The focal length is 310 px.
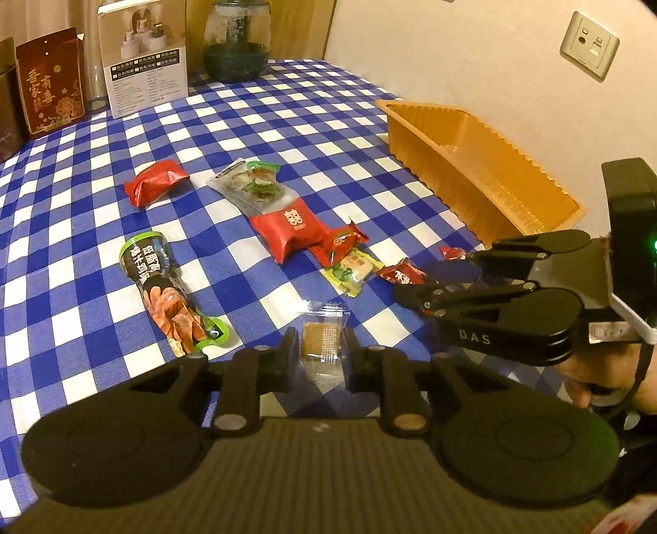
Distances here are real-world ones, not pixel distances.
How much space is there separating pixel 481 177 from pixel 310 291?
343 millimetres

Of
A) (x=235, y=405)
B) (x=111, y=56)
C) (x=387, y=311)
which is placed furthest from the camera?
(x=111, y=56)

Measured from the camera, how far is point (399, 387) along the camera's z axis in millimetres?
75

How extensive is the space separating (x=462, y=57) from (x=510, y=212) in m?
0.375

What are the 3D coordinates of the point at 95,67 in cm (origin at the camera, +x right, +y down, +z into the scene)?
(-39.1, -33.5, 34.6)

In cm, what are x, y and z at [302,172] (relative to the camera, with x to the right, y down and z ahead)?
(-1.9, -9.6, 33.0)

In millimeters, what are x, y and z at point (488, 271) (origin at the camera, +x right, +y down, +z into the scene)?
(129, 9, 209)

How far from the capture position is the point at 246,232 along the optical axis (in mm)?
258

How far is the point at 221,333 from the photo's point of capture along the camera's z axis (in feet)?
0.601

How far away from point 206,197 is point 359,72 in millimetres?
544

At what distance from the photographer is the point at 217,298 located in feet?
0.713

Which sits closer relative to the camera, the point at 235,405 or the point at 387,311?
the point at 235,405

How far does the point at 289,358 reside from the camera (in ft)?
0.336

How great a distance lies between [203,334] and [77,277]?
131 mm

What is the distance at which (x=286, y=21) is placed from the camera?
53.7cm

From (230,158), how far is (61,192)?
210 millimetres

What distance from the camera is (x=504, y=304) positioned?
14.3 cm

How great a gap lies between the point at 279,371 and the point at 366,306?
0.147m

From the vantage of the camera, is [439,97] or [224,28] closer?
[224,28]

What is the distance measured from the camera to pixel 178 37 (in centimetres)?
33.3

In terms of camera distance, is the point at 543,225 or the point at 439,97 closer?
the point at 543,225

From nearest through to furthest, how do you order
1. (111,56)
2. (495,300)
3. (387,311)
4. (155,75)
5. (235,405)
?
1. (235,405)
2. (495,300)
3. (387,311)
4. (111,56)
5. (155,75)

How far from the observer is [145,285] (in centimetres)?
18.9
